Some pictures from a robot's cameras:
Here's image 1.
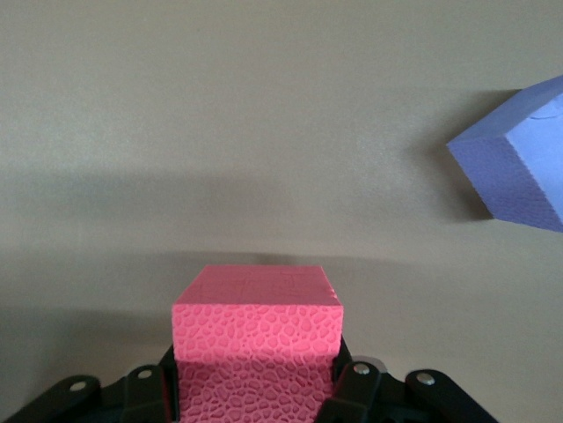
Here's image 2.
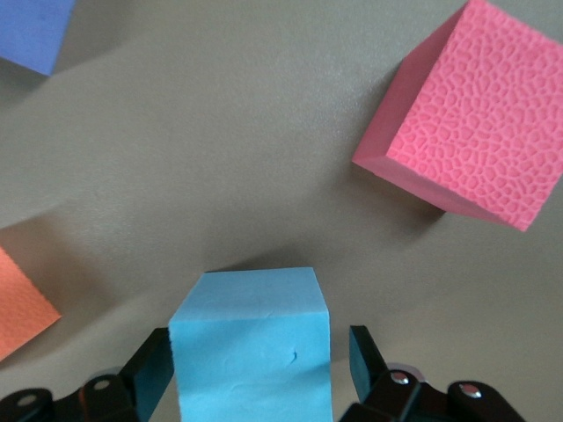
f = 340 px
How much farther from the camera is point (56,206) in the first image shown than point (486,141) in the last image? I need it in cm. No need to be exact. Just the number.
11
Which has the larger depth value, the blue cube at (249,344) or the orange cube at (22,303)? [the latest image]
orange cube
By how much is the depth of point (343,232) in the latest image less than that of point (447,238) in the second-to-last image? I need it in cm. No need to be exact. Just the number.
4
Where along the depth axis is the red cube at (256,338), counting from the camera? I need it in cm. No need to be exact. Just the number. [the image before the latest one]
12
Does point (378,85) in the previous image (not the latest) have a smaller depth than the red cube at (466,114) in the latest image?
nope
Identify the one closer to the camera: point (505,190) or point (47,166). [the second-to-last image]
point (505,190)
